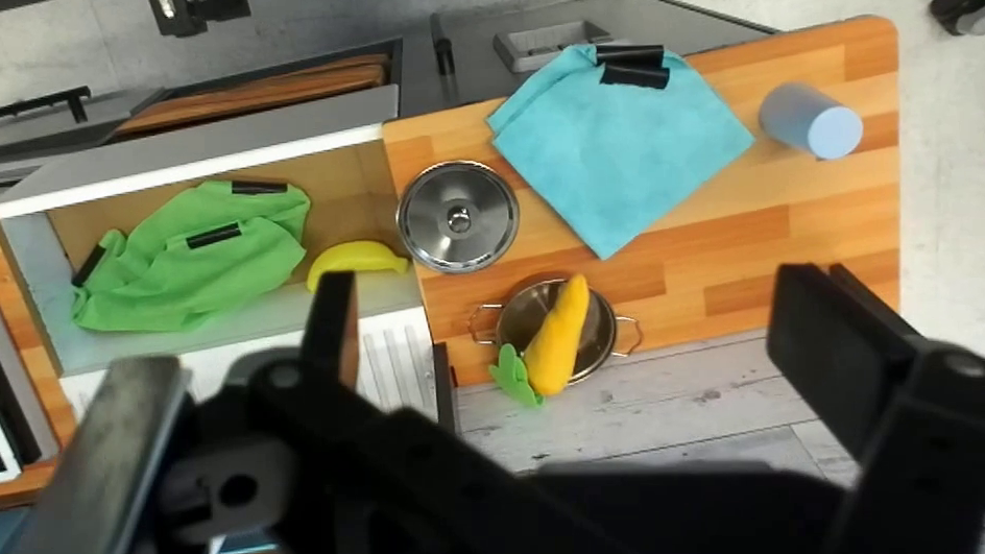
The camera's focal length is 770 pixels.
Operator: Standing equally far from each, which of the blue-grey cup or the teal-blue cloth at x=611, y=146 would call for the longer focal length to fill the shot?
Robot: the blue-grey cup
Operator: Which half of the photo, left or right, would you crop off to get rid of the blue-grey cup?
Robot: right
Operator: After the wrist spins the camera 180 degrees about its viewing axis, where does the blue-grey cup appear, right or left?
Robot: left
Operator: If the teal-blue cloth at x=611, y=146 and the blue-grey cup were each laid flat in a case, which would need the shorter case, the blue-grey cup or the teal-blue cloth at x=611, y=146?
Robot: the blue-grey cup
